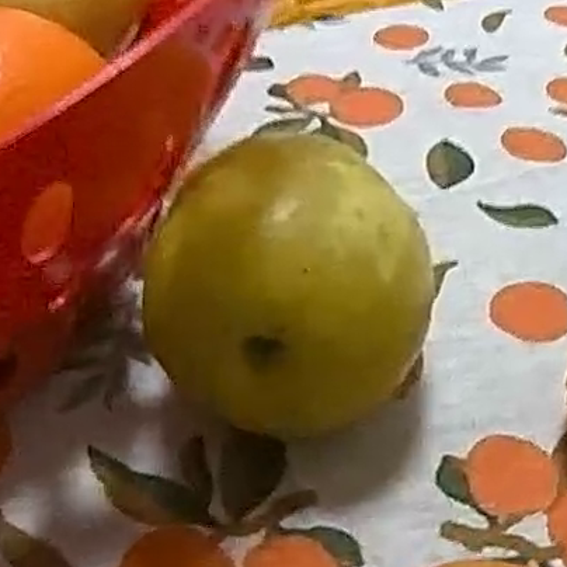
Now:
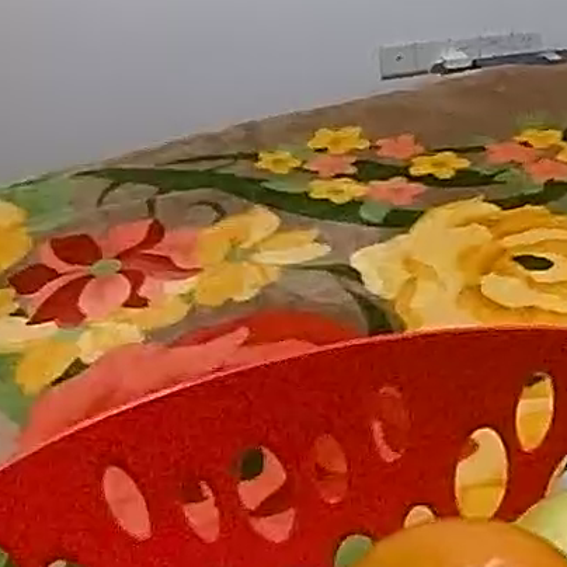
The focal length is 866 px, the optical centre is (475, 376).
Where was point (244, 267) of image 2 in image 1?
hidden
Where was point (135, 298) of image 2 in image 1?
out of view
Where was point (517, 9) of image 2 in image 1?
out of view
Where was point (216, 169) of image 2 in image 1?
out of view
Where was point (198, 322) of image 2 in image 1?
hidden
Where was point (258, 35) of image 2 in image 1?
out of view
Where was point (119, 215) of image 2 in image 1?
out of view
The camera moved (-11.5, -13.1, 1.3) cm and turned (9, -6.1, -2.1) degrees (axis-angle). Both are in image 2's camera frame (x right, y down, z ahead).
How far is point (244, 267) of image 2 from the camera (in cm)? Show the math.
Match in image 1: hidden, so can't triangulate
Depth by eye ≈ 96.4 cm
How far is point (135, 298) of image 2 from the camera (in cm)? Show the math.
Match in image 1: out of view, so can't triangulate
Depth by eye ≈ 91.7 cm
